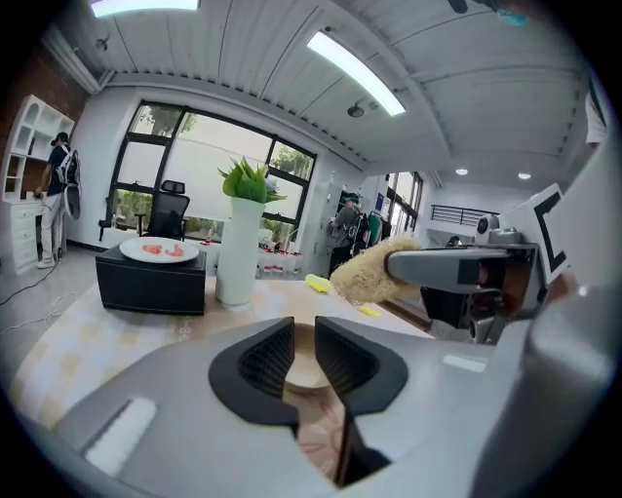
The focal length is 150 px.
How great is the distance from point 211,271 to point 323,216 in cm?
197.8

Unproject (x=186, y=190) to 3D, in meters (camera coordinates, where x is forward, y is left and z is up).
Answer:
(1.868, 2.047, 0.960)

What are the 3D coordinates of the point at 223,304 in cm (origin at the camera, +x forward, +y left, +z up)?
(28.3, 19.1, -12.4)

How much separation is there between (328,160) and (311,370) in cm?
334.8

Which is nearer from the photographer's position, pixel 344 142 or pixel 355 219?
pixel 355 219

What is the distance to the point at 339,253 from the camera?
7.382 ft

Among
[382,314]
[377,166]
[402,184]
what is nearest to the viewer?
[382,314]

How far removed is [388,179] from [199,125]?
4948mm

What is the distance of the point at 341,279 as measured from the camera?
147 mm

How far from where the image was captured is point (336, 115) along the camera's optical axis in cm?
189.6

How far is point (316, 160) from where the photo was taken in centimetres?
285.6

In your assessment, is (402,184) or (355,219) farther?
(402,184)

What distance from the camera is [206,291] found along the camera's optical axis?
0.984ft

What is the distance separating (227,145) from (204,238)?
1690mm

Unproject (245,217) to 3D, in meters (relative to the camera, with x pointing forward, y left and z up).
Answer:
(0.280, 0.134, 0.064)

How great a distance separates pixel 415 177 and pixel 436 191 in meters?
2.029

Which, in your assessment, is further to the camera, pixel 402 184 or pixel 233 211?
pixel 402 184

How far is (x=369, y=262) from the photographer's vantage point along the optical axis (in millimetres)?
134

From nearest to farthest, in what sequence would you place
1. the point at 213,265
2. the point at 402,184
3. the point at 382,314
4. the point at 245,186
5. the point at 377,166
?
the point at 245,186 → the point at 382,314 → the point at 213,265 → the point at 377,166 → the point at 402,184

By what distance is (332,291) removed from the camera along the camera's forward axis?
525 millimetres

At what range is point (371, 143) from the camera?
243.1 cm

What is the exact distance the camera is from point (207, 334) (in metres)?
0.191

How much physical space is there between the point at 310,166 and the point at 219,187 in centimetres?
187.4
